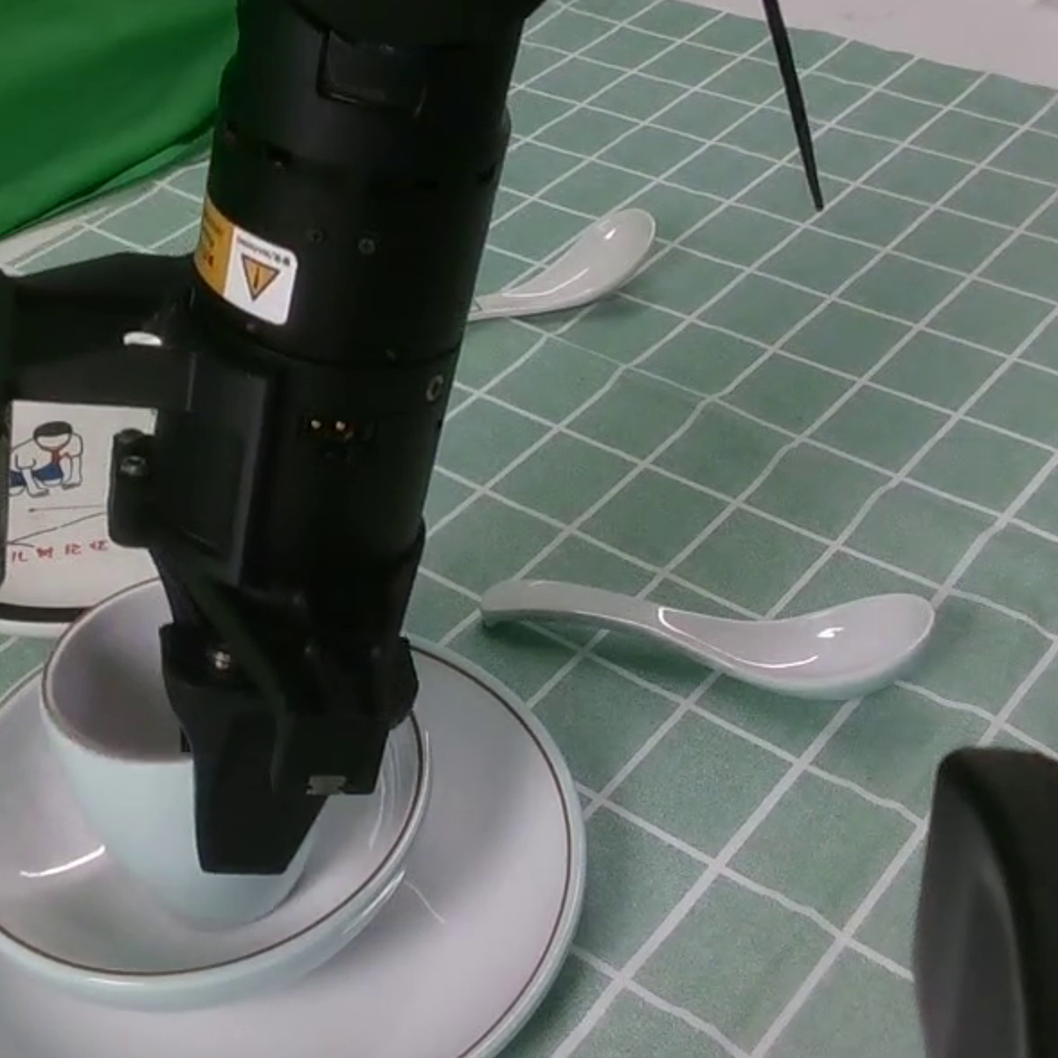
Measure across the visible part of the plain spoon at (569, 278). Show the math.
Actual size: about 7.2 cm
Endpoints: (512, 316), (654, 223)
Size in pixels = sqrt((654 - 512)^2 + (316 - 223)^2) = 170 px
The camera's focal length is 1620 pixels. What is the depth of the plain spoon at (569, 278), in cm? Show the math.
Depth = focal length * actual size / size in pixels = 1620 * 7.2 / 170 = 68.6 cm
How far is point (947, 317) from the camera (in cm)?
68.5
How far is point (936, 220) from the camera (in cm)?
75.2
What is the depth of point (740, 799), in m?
0.48
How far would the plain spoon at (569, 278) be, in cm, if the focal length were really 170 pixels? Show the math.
Depth = focal length * actual size / size in pixels = 170 * 7.2 / 170 = 7.2 cm
